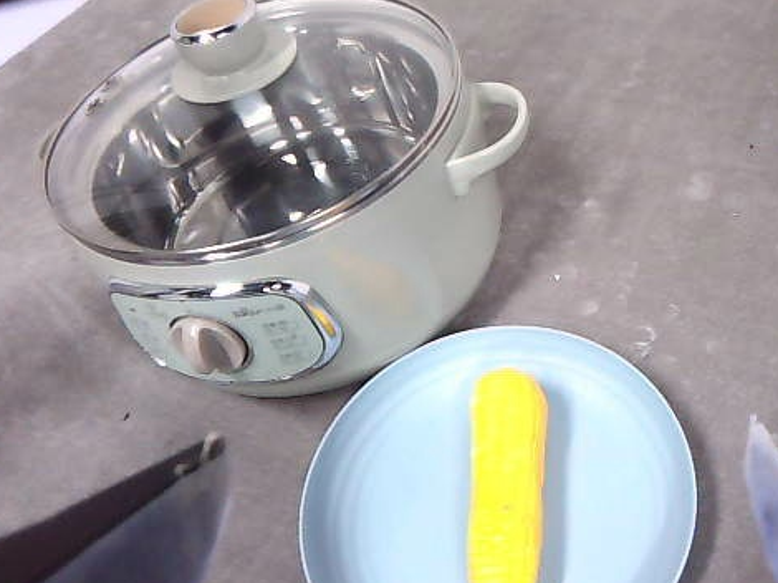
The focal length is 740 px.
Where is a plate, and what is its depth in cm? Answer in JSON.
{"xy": [614, 497], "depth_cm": 37.8}
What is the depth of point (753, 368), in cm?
41.8
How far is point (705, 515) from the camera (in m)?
0.371
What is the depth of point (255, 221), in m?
0.516
